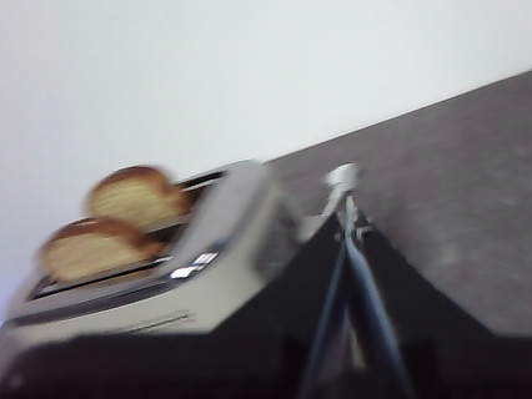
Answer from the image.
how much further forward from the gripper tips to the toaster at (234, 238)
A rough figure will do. Approx. 241 mm.
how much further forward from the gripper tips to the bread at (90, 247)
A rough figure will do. Approx. 261 mm.
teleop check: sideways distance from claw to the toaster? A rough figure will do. Left 84 mm.
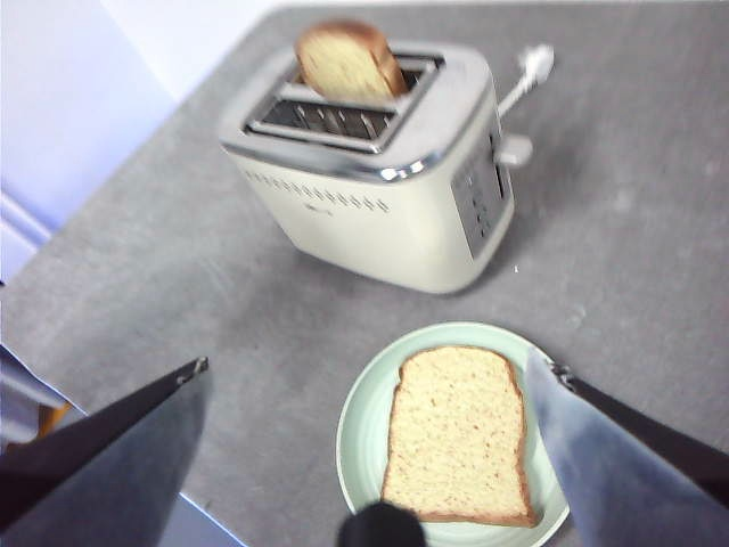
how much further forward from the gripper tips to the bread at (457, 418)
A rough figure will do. Approx. 235 mm.
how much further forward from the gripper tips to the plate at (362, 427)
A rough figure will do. Approx. 258 mm.
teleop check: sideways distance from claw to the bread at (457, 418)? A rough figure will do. Right 70 mm.
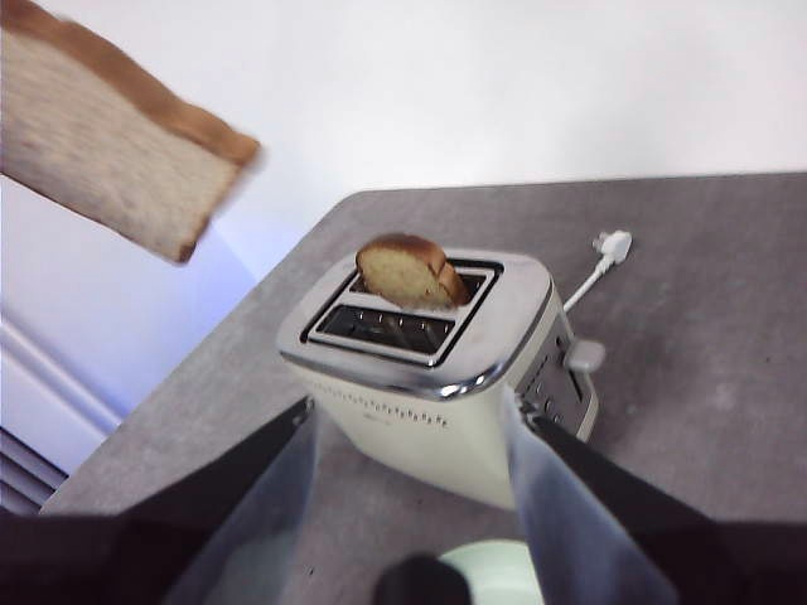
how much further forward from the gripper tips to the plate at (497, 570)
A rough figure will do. Approx. 230 mm.
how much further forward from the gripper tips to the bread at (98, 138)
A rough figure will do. Approx. 52 mm.
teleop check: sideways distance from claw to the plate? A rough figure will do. Right 67 mm.
